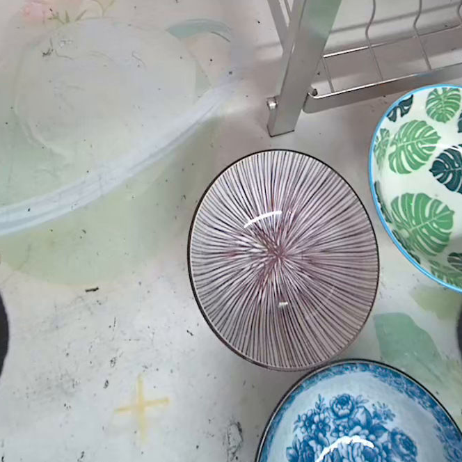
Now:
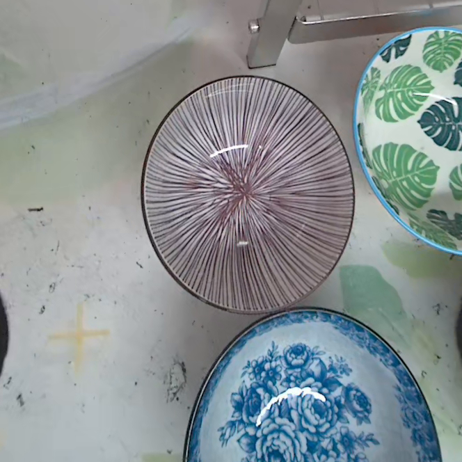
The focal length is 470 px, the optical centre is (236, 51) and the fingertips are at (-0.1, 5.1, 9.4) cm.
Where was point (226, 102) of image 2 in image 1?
[254, 174]
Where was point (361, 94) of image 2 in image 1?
[374, 155]
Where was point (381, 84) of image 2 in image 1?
[392, 140]
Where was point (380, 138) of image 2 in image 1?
[396, 190]
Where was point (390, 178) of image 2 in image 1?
[410, 227]
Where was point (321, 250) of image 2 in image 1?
[353, 304]
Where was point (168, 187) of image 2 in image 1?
[210, 258]
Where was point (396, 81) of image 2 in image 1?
[405, 135]
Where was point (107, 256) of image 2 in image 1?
[160, 327]
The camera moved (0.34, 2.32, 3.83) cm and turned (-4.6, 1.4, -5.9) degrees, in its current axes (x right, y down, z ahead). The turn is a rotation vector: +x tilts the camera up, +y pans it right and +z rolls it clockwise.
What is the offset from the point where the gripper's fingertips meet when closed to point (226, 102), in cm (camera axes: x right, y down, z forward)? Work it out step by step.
Match in image 1: (254, 174)
Lens distortion: small, but non-square pixels can throw off triangulation
Depth by eye ≈ 27.4 cm
Right of the camera ≈ -0.6 cm
Down from the camera ≈ 2.8 cm
Offset = (right, down, depth) - fingertips = (-0.6, 2.8, 27.4) - (-0.1, 5.1, 9.4) = (-0.5, -2.3, 18.0) cm
If I closed now, would that point be between the fingertips? no
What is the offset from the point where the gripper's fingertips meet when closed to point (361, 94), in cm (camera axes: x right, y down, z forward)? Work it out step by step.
Match in image 1: (374, 155)
Lens distortion: small, but non-square pixels can throw off triangulation
Depth by eye ≈ 27.5 cm
Right of the camera = (x - centre x) × depth / focal length = (361 - 236) × 27.5 / 470 = 7.3 cm
Down from the camera = (y - centre y) × depth / focal length = (94 - 51) × 27.5 / 470 = 2.5 cm
Offset = (right, down, depth) - fingertips = (7.3, 2.5, 27.5) - (-0.1, 5.1, 9.4) = (7.4, -2.6, 18.1) cm
If I closed now, would that point be between the fingertips? no
